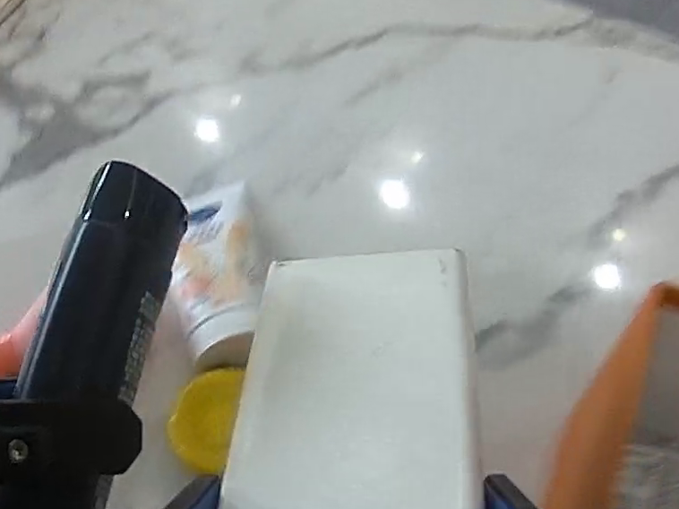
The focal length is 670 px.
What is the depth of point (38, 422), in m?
0.13
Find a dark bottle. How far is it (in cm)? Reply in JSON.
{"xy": [104, 283], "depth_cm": 16.4}
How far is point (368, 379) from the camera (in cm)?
13.9
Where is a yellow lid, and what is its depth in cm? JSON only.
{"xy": [208, 421], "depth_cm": 29.4}
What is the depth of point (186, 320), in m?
0.32
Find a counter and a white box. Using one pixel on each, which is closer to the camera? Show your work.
Counter: at (453, 84), depth ≈ 42.2 cm
White box: at (364, 407), depth ≈ 13.6 cm
Compare the depths: 13.6 < 42.2
Answer: white box
